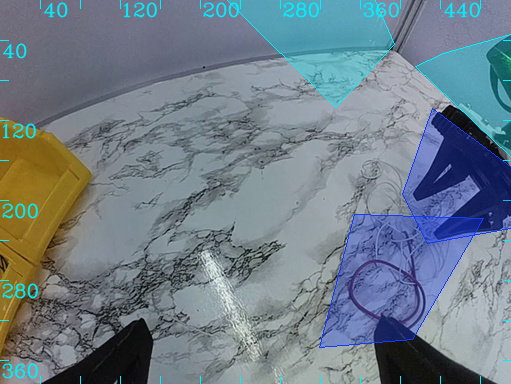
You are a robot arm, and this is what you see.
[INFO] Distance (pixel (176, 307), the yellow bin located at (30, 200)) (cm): 24
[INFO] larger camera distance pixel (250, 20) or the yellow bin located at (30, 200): pixel (250, 20)
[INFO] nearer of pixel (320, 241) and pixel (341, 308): pixel (341, 308)
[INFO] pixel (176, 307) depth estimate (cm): 24
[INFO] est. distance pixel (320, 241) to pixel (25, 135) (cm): 36
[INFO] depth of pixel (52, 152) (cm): 24
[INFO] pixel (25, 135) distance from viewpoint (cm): 23
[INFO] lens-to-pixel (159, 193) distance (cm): 30
